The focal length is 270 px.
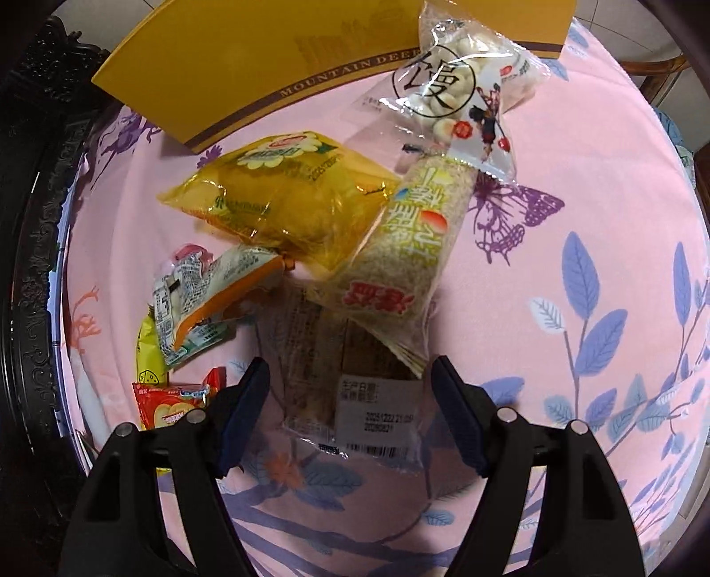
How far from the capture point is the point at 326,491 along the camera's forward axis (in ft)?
0.411

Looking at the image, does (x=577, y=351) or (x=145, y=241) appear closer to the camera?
(x=577, y=351)

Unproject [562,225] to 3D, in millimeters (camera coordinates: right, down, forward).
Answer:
(112, -35, 111)

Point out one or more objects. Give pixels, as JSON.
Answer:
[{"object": "clear labelled packet", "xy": [350, 390]}]

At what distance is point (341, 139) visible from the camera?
148 millimetres

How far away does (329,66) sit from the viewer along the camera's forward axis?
13.4 centimetres

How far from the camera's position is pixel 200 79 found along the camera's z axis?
0.366 ft

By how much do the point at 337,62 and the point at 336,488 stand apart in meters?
0.259

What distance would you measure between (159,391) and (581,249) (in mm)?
258

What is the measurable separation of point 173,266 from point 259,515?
18.4cm

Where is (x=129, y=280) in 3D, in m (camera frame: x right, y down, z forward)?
(-0.201, -0.009, 0.186)

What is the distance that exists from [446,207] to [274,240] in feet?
0.226

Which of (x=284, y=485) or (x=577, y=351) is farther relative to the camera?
(x=284, y=485)

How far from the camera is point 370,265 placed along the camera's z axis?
3.35 inches

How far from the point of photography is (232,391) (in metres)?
0.084

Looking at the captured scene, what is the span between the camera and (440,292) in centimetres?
12.5

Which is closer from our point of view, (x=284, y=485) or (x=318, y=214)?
(x=318, y=214)

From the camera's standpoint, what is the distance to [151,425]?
128 millimetres
